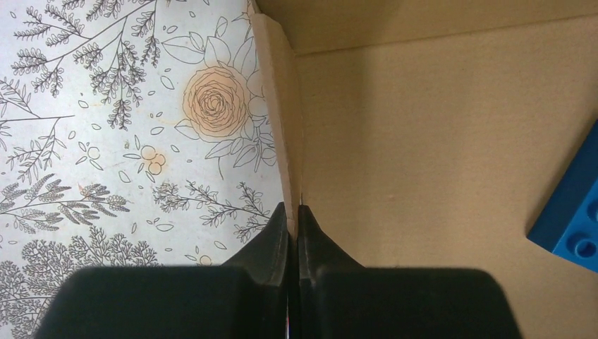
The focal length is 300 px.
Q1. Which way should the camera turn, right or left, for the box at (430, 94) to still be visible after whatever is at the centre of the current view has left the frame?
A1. Right.

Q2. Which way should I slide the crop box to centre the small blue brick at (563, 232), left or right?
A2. Right.

